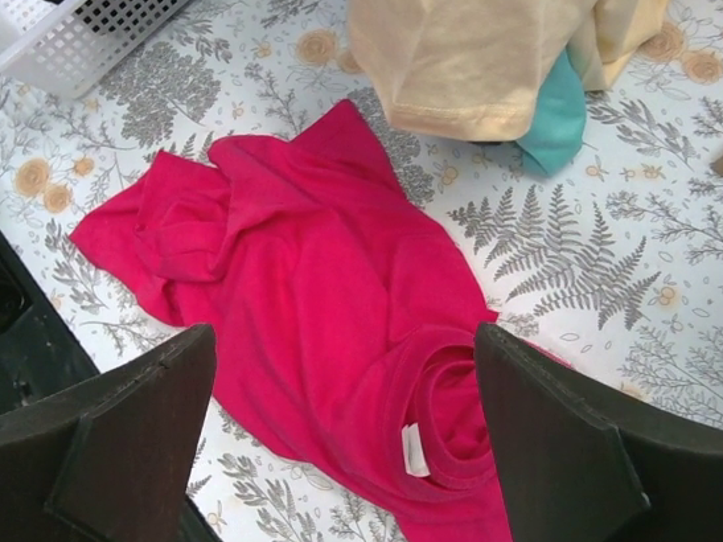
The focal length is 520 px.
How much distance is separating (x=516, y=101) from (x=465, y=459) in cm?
19.4

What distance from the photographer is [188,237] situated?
1.319 feet

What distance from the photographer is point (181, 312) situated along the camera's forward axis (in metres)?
0.407

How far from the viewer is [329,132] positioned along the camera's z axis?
443mm

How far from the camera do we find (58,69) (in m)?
0.454

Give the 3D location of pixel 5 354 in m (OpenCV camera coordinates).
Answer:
(-0.318, 0.075, 0.453)

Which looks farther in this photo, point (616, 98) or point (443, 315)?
point (616, 98)

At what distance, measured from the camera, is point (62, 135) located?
50.3 centimetres

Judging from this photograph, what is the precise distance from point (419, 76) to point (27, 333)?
1.375 ft

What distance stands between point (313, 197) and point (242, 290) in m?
0.093

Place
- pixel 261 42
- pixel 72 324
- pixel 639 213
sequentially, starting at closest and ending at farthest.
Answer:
pixel 639 213 < pixel 72 324 < pixel 261 42

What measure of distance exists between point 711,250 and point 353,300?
0.857ft

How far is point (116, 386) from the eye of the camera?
0.309ft

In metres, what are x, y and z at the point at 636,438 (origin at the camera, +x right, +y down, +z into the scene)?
(0.037, 0.022, 0.070)

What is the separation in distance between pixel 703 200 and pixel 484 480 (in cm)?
26.7

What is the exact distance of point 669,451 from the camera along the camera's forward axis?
0.200ft

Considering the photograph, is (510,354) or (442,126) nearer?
(510,354)

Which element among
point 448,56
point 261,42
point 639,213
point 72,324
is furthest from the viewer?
point 261,42

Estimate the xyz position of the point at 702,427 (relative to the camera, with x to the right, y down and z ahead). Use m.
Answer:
(0.051, 0.024, 0.078)

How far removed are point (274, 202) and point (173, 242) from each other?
0.089 metres

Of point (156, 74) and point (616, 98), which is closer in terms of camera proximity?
point (616, 98)

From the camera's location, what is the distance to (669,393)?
1.172 ft

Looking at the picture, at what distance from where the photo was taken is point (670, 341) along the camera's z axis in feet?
1.199
